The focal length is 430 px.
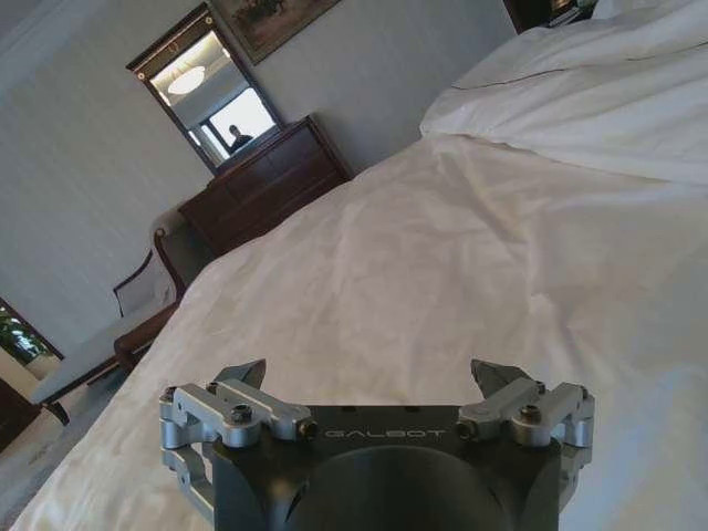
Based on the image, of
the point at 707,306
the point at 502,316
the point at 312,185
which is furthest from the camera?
the point at 312,185

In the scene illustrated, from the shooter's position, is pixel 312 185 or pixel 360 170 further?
pixel 360 170

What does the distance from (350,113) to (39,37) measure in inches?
90.97

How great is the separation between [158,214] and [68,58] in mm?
1278

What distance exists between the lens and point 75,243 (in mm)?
3706

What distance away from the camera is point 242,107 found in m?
3.299

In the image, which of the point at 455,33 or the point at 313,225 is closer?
the point at 313,225

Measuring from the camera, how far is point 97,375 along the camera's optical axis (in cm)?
335.8

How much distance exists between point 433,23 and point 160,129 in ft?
7.215

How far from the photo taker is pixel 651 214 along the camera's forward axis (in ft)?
1.404

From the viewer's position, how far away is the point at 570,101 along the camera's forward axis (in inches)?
23.51

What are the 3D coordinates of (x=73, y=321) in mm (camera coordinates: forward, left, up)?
(3980, 2542, -486)

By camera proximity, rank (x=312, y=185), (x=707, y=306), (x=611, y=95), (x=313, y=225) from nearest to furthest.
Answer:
(x=707, y=306) < (x=611, y=95) < (x=313, y=225) < (x=312, y=185)

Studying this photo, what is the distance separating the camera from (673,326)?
0.988 ft

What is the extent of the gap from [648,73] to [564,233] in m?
0.215

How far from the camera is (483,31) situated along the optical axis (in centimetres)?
312.2

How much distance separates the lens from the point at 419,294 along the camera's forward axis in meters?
0.564

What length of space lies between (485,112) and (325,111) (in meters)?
2.612

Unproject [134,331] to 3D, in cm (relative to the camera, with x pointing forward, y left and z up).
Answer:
(183.8, 91.1, -26.6)

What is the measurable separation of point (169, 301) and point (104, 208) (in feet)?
3.773

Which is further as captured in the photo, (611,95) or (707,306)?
(611,95)

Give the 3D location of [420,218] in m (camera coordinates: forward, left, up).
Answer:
(0.757, -0.126, 0.088)

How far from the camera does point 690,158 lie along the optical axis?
15.99 inches
